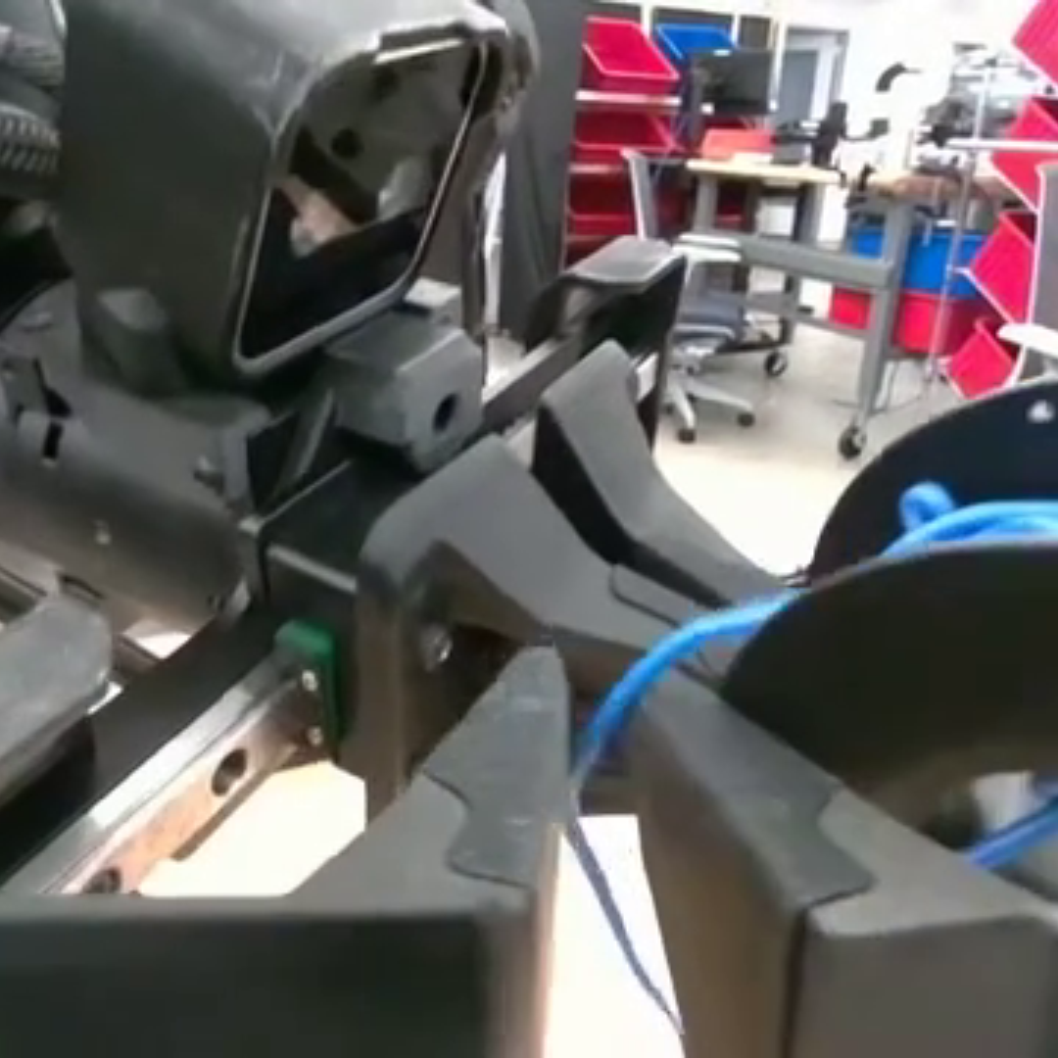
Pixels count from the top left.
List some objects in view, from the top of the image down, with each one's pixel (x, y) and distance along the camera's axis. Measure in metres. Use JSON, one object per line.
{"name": "red plastic bin", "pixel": [618, 54], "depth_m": 4.437}
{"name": "computer monitor", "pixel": [736, 83], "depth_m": 4.323}
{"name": "red plastic bin", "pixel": [601, 136], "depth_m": 4.402}
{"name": "blue plastic bin", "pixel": [927, 263], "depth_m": 3.221}
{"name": "red plastic bin", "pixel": [1003, 265], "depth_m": 2.823}
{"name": "red plastic bin", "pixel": [918, 315], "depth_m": 3.269}
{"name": "red plastic bin", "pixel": [983, 362], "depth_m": 2.931}

